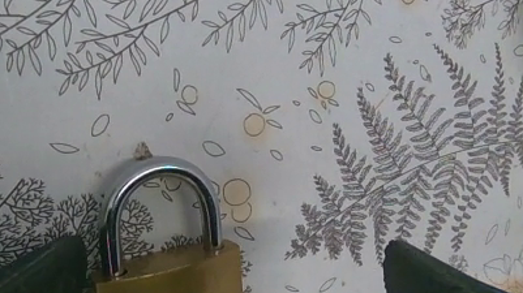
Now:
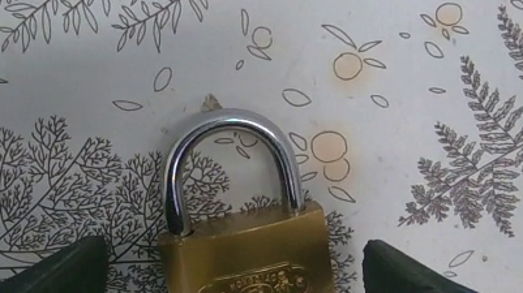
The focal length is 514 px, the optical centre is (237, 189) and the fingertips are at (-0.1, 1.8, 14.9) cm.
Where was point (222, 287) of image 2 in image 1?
out of view
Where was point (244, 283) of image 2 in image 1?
out of view
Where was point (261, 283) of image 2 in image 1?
out of view
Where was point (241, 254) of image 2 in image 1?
[175, 290]
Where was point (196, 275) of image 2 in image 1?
out of view
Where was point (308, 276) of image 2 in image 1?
out of view
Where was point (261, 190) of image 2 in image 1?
[180, 230]
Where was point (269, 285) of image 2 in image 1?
out of view
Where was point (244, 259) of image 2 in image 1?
out of view
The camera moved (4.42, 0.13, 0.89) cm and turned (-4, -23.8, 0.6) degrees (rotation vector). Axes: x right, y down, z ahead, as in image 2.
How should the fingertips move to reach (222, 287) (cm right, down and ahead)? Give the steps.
Same point in image 1: out of view, so can't triangulate
Depth by eye ≈ 14.0 cm
Right of the camera = (x - centre x) * depth / focal length = (222 - 237) * 14.0 / 514 = -0.4 cm
Down from the camera = (y - centre y) * depth / focal length = (287 - 189) * 14.0 / 514 = 2.7 cm
Offset = (right, down, depth) - fingertips = (-0.4, 2.7, 14.0) - (-0.1, 1.8, 14.9) = (-0.3, 0.9, -0.9) cm
If I closed now, would that point be between the fingertips? yes
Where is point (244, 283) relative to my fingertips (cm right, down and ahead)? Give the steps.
Same point in image 1: out of view, so can't triangulate
Depth by eye ≈ 14.1 cm
Right of the camera = (x - centre x) * depth / focal length = (244 - 237) * 14.1 / 514 = 0.2 cm
Down from the camera = (y - centre y) * depth / focal length = (283 - 189) * 14.1 / 514 = 2.6 cm
Offset = (right, down, depth) - fingertips = (0.2, 2.6, 14.1) - (-0.1, 1.8, 14.9) = (0.3, 0.8, -0.8) cm
If I closed now, would that point be between the fingertips? yes
